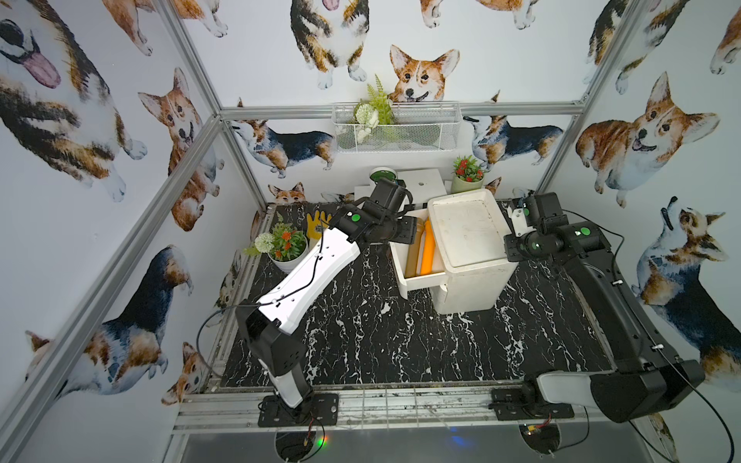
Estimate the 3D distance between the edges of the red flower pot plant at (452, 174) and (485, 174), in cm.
10.7
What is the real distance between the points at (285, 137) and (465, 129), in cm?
63.7
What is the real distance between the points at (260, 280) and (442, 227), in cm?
65.6
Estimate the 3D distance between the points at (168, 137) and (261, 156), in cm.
36.2
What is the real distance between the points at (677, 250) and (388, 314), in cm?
75.9
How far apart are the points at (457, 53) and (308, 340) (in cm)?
95.8
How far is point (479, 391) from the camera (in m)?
0.791
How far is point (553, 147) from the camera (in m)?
1.088
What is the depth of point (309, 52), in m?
0.827
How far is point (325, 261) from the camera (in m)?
0.480
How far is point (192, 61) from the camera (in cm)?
80.3
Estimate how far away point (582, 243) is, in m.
0.486
